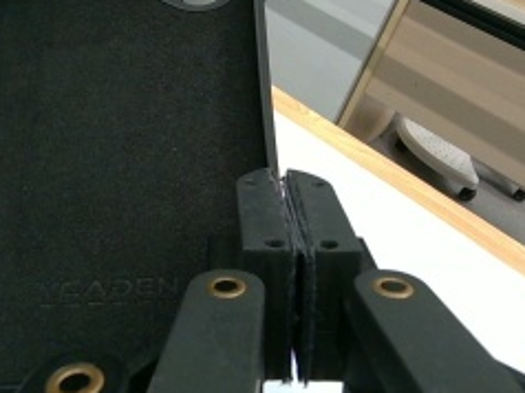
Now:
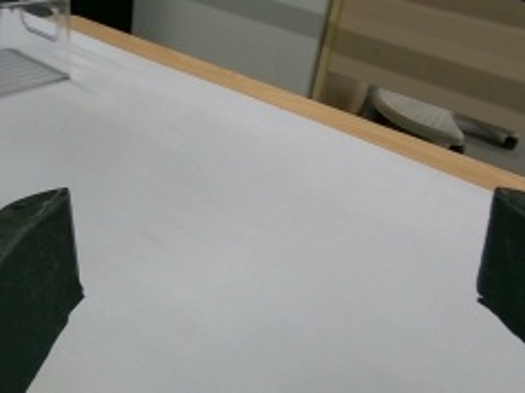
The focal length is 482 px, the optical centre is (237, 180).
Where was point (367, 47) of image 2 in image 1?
[408, 79]
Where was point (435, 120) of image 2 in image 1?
[454, 159]
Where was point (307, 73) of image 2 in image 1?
[344, 93]
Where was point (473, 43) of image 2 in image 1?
[514, 99]
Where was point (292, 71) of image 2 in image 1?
[329, 86]
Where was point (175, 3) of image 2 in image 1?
out of view
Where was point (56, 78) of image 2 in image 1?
hidden
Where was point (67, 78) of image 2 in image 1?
hidden
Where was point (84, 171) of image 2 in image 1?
hidden
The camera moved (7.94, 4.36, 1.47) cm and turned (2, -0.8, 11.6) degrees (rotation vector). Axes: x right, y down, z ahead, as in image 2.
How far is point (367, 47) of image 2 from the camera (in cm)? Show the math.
Same point in image 1: (408, 79)
Lens distortion: small
With the camera's turn undone = (408, 79) rotated by (-2, 0.8, -11.6) degrees = (392, 63)
Parallax in x = 392 - 367 = 25 px
Pixels from centre = 392 - 237 = 155 px
Depth = (focal length * move right - pixels from centre * move ahead) / parallax = (482 * 7.94 - 155 * 1.47) / 25 = (3827.08 - 227.85) / 25 = 3599.23 / 25 = 144.0 cm
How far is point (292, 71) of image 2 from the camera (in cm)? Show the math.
Same point in image 1: (329, 86)
Lens distortion: small
With the camera's turn undone = (329, 86) rotated by (-2, 0.8, -11.6) degrees = (316, 86)
Parallax in x = 316 - 292 = 24 px
Pixels from centre = 316 - 237 = 79 px
Depth = (focal length * move right - pixels from centre * move ahead) / parallax = (482 * 7.94 - 79 * 1.47) / 24 = (3827.08 - 116.13) / 24 = 3710.95 / 24 = 154.6 cm
